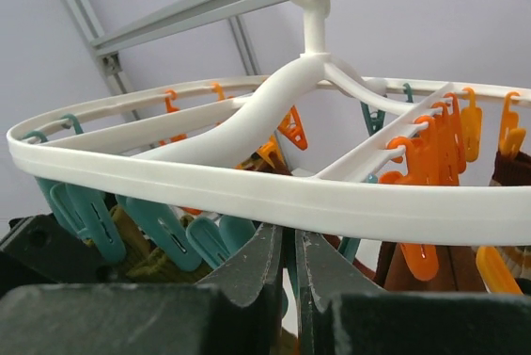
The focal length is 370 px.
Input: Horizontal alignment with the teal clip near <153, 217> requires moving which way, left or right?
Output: From what I can see, left.
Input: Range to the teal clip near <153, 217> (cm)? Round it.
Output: It's 17 cm away.
